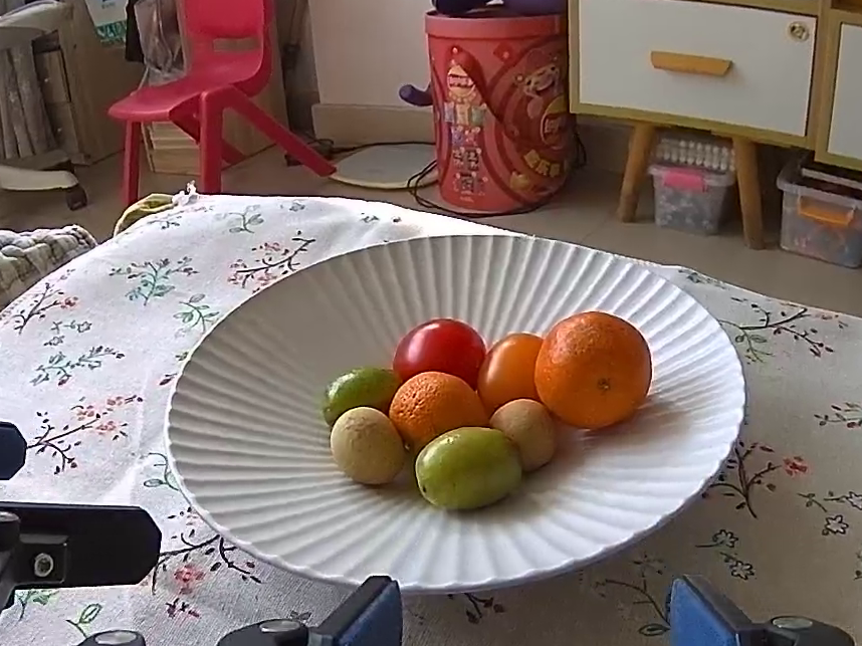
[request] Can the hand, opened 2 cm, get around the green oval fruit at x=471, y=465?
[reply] no
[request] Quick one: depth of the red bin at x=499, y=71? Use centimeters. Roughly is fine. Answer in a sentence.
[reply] Seen from the camera, the red bin at x=499, y=71 lies at a depth of 112 cm.
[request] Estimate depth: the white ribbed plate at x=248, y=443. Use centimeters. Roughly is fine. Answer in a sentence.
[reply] The white ribbed plate at x=248, y=443 has a depth from the camera of 25 cm.
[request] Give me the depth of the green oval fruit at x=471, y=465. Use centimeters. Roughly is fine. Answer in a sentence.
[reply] Relative to the camera, the green oval fruit at x=471, y=465 sits at a depth of 24 cm.
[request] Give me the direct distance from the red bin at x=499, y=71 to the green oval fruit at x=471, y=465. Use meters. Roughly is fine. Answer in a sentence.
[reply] The estimated distance from the green oval fruit at x=471, y=465 to the red bin at x=499, y=71 is 1.05 m.
